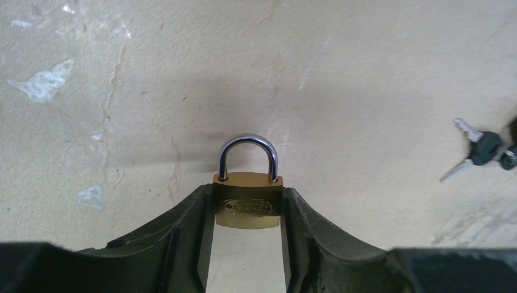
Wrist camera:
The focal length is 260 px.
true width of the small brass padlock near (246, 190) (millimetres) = 36
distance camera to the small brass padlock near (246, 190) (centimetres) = 13
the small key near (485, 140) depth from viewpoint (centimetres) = 22
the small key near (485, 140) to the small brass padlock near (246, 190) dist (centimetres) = 22
